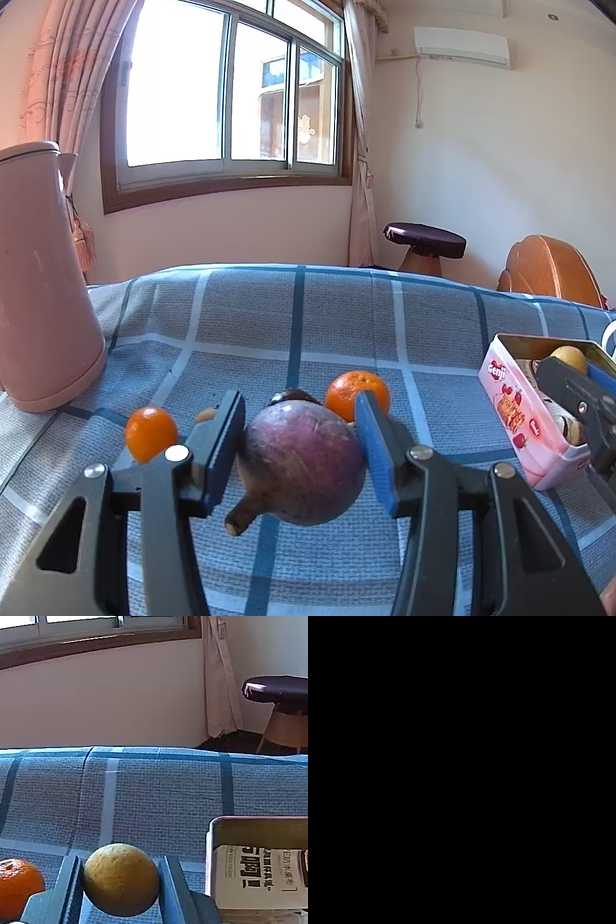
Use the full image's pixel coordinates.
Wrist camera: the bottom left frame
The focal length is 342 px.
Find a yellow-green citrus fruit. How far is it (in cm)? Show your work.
Position in the image: (121, 878)
Endpoints: (120, 843), (120, 917)
Size in pixels = 917 − 843 = 74 px
Real size ≈ 2.5 cm
Distance = focal length × real size ÷ size in pixels = 342 × 2.5 ÷ 74 = 11.6 cm
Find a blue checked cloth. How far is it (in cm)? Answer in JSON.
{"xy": [140, 789], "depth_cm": 30.4}
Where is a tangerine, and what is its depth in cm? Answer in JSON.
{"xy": [12, 887], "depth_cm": 21.6}
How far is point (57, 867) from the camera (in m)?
0.27
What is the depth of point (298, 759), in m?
0.30
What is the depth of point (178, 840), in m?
0.28
